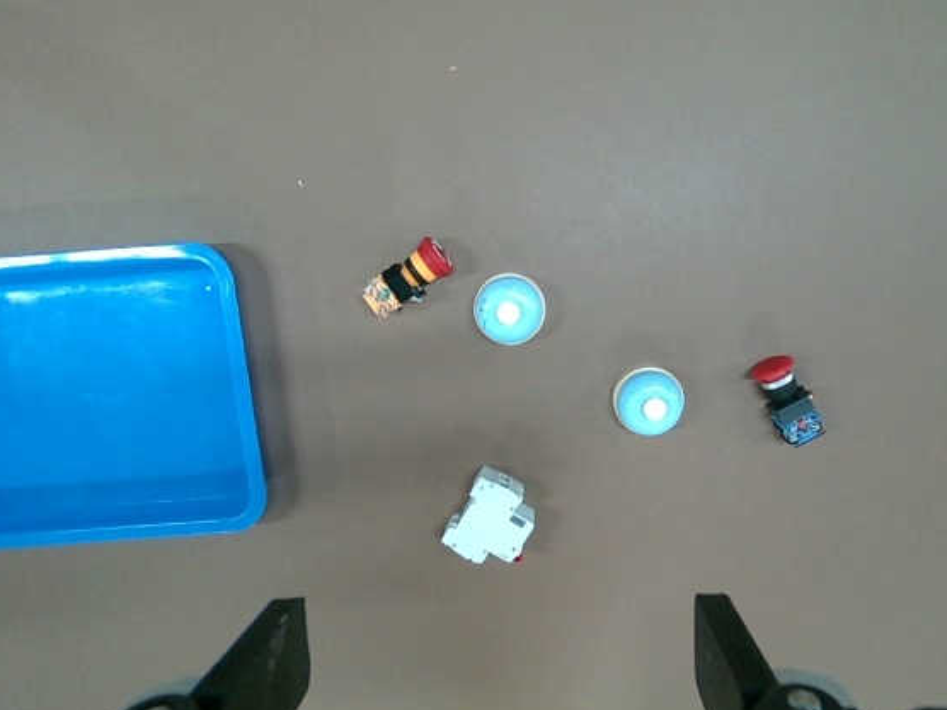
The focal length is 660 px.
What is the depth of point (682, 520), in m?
0.634
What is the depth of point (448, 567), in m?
0.644
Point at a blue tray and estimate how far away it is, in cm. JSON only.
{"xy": [125, 424], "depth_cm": 61.8}
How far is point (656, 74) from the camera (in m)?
0.564
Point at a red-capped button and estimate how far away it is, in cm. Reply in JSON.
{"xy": [772, 366], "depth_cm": 58.6}
